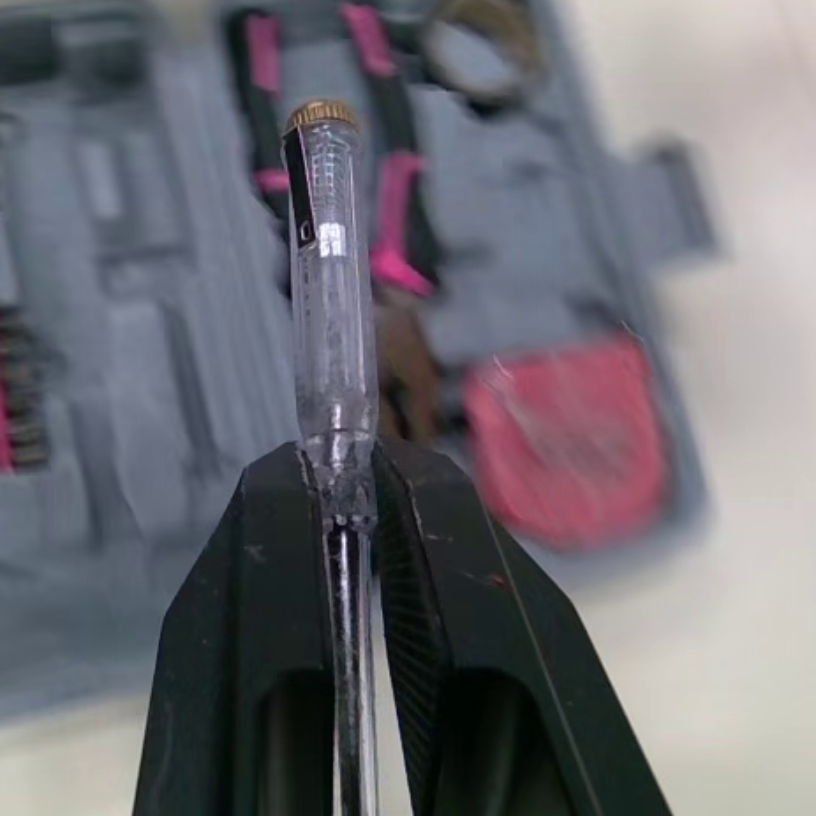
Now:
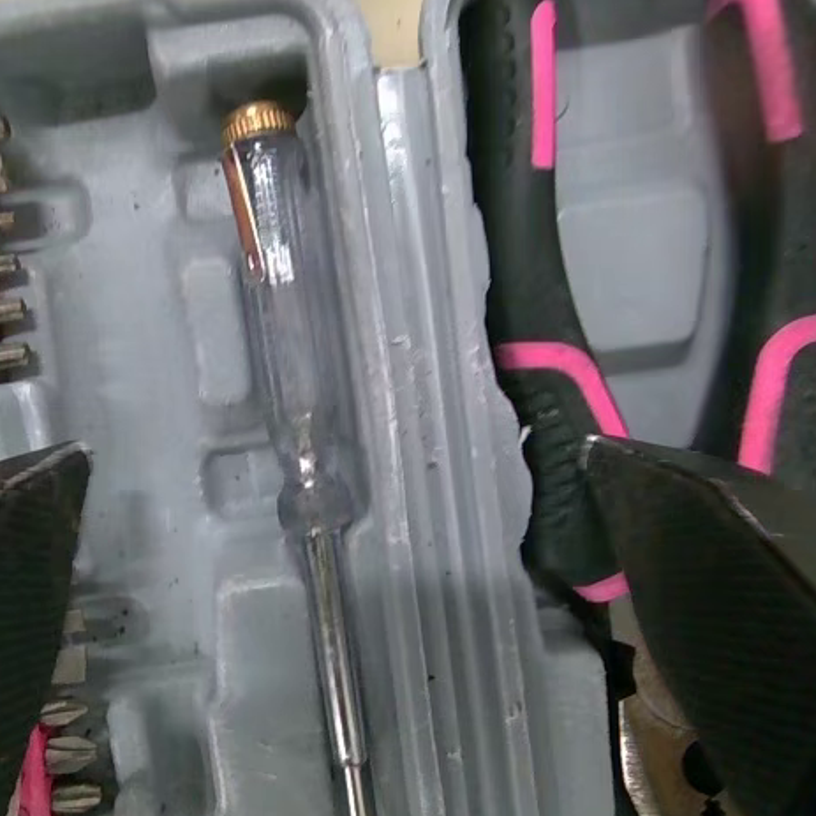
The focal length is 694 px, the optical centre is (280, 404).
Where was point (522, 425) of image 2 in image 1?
[273, 221]
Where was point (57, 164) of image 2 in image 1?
[6, 103]
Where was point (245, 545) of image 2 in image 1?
[125, 303]
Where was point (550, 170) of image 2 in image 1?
[275, 91]
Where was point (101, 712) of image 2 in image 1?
[40, 407]
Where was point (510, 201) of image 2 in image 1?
[256, 111]
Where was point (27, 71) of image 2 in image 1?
out of view
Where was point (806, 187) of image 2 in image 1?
[399, 102]
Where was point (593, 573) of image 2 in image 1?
hidden
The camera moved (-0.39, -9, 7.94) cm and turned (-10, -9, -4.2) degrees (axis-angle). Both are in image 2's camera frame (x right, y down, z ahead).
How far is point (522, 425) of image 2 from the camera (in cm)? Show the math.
Same point in image 1: (273, 221)
Lens distortion: small
Corrected for the turn = (273, 221) rotated by (10, 9, 4.2) degrees = (405, 84)
Shift in y = 84 - 425 = -341 px
Pixels from centre = 84 - 404 = -320 px
Depth = (focal length * move down - pixels from centre * move ahead) / shift = (694 * (-9) - (-320) * 7.94) / (-341) = (-6246 - (-2540.8)) / (-341) = -3705.2 / (-341) = 10.9 cm
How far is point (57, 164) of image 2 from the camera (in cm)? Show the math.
Same point in image 1: (6, 103)
Lens distortion: small
Corrected for the turn = (6, 103) rotated by (10, 9, 4.2) degrees = (133, -52)
Shift in y = -52 - 164 = -216 px
Pixels from centre = -52 - 404 = -456 px
Depth = (focal length * move down - pixels from centre * move ahead) / shift = (694 * (-9) - (-456) * 7.94) / (-216) = (-6246 - (-3620.64)) / (-216) = -2625.36 / (-216) = 12.2 cm
